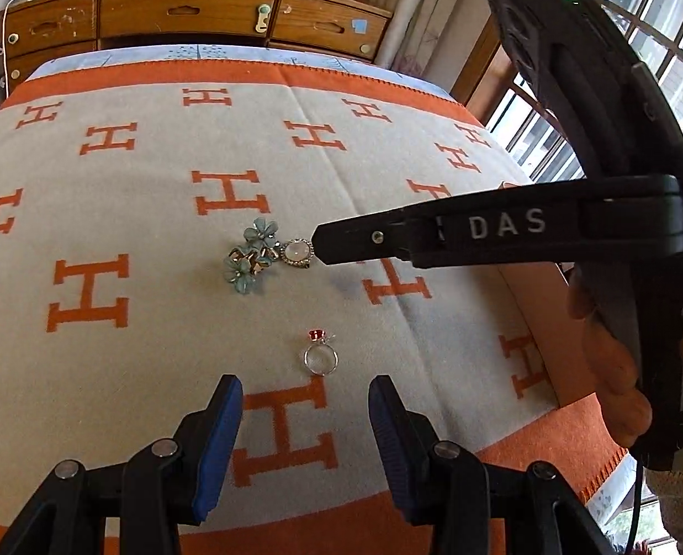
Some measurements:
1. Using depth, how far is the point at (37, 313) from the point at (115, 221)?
7.1 centimetres
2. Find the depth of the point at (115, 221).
16.4 centimetres
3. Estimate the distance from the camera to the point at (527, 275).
22.9 centimetres
